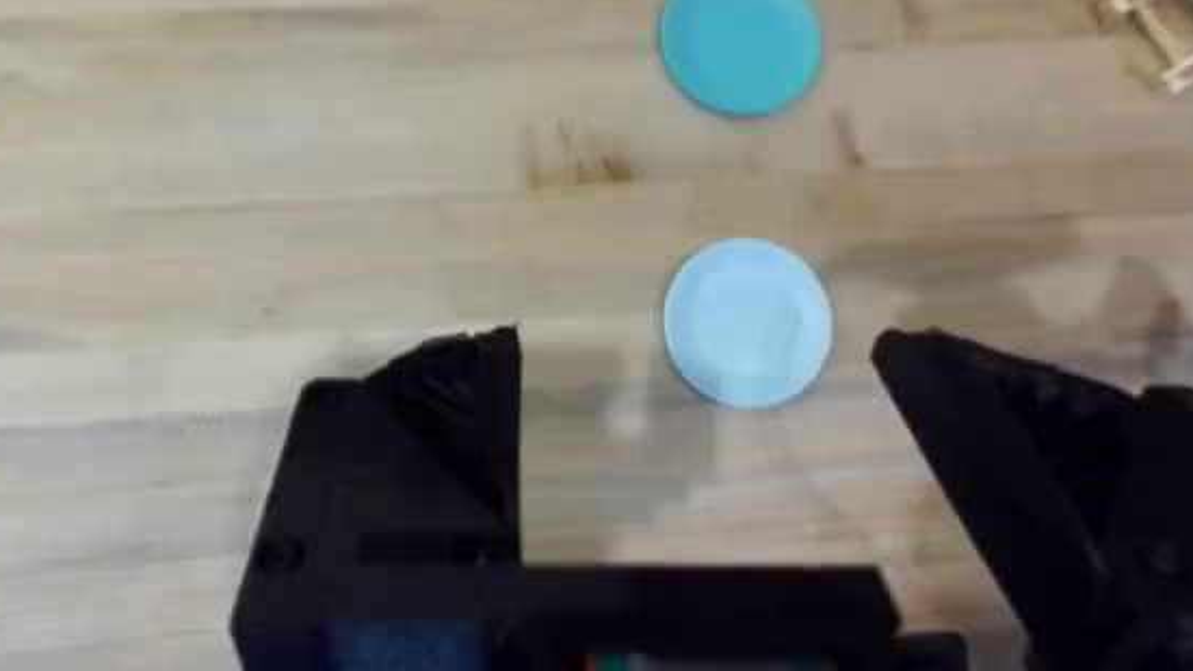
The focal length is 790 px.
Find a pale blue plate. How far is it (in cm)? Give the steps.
Position in the image: (750, 317)
Edges: (746, 239), (746, 408)
Apparent size = 408 - 239 = 169 px
Actual size ~ 11.4 cm
Distance from the camera = focal length * actual size / apparent size = 790 * 11.4 / 169 = 53.3 cm
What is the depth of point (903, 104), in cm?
56.4
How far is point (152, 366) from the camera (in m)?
0.507
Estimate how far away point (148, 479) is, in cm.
49.9
